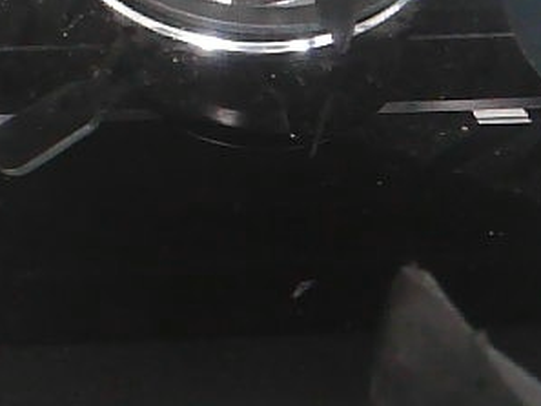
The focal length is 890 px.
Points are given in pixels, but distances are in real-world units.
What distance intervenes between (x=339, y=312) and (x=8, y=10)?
0.19 metres

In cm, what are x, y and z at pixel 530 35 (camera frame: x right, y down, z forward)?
(11.0, -7.2, 39.7)

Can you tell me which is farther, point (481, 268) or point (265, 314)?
point (481, 268)

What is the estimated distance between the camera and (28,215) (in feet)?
1.04

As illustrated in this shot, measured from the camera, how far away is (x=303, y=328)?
1.017 ft

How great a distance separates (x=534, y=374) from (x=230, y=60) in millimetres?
163

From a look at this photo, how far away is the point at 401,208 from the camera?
0.34 metres

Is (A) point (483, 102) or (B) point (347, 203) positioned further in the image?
(A) point (483, 102)

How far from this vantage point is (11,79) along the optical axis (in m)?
0.35

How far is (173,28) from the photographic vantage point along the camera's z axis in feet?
1.20

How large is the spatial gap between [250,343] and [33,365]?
73mm

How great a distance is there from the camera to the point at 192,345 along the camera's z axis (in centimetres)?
30.1

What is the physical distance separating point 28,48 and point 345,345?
0.575ft

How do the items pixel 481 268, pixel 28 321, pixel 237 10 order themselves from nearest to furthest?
pixel 28 321, pixel 481 268, pixel 237 10

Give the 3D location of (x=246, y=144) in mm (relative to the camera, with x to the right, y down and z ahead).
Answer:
(-9, -23, 347)

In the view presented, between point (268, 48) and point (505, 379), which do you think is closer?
point (505, 379)

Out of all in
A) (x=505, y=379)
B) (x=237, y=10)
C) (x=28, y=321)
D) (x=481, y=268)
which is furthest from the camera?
(x=237, y=10)

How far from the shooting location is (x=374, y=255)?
0.33 m

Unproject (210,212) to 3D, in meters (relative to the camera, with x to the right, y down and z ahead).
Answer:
(-0.022, 0.003, 0.329)

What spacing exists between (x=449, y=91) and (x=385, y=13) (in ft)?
0.15

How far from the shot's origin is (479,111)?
0.37m

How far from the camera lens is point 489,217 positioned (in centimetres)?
34.4

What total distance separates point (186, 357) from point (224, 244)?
4.5cm
